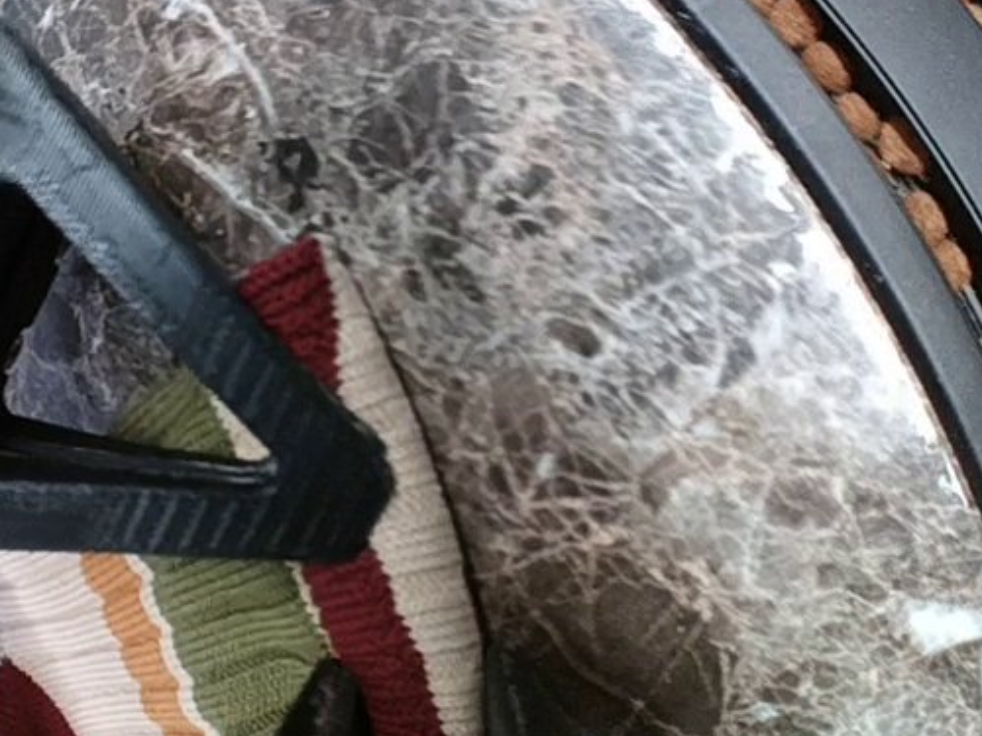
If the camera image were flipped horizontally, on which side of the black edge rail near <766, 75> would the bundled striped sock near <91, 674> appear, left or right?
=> Right.
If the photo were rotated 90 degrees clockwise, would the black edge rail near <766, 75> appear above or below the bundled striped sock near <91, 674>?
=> Below.
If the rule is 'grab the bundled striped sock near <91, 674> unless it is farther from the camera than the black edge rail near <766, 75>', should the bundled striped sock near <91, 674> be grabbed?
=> No.
